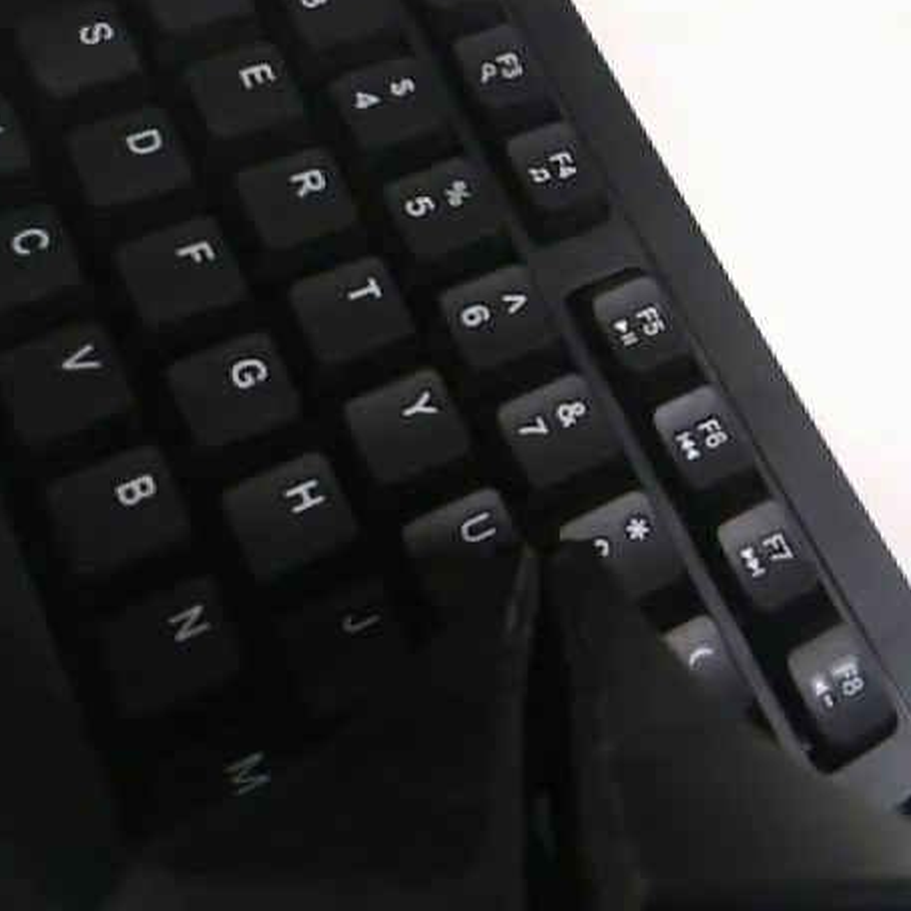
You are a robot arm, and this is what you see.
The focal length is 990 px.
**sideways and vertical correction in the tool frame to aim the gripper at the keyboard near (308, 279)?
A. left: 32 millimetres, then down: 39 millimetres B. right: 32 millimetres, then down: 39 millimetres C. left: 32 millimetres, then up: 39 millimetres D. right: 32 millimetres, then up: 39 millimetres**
C.

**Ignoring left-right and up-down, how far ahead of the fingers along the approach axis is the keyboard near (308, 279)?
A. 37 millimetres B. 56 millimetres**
A.

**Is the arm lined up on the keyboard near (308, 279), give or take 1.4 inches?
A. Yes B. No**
B.

